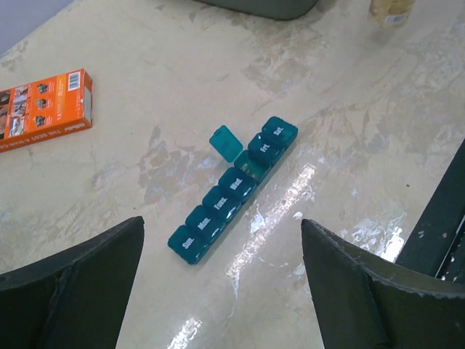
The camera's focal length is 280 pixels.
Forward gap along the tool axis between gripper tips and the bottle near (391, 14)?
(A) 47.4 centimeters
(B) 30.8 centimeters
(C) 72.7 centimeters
B
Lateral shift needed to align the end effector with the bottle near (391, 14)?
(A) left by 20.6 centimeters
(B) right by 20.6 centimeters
B
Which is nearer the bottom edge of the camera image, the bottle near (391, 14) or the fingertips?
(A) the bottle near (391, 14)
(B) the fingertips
B
